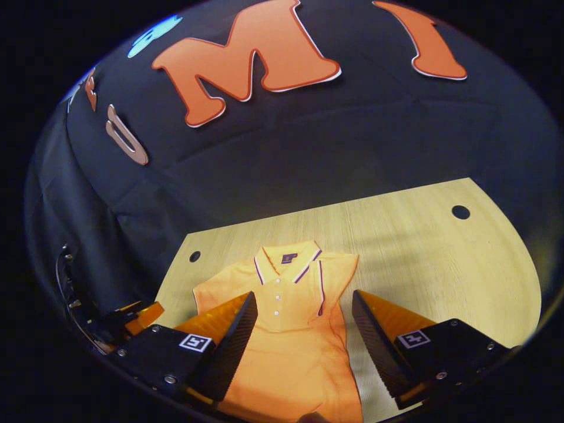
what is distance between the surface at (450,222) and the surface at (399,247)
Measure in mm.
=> 159 mm
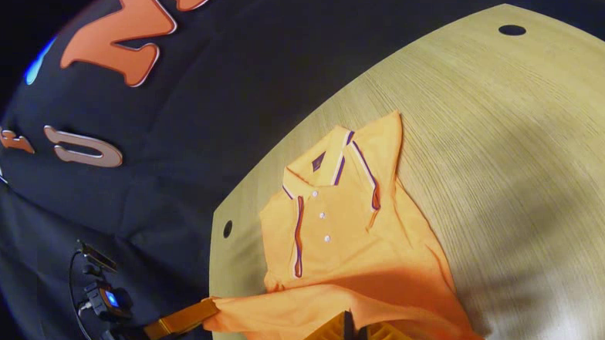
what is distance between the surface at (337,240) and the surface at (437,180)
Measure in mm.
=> 152 mm
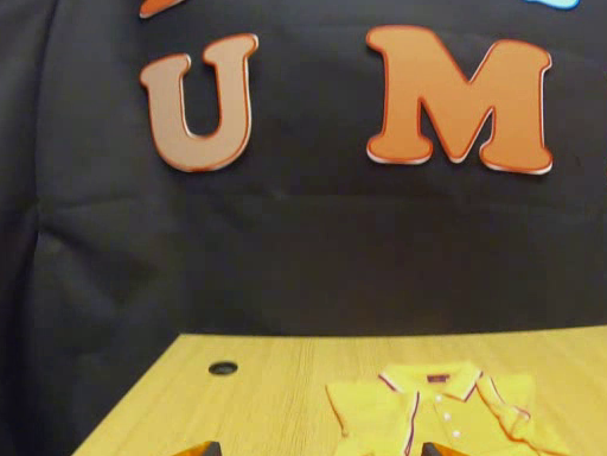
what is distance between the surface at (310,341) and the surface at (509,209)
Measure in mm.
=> 525 mm
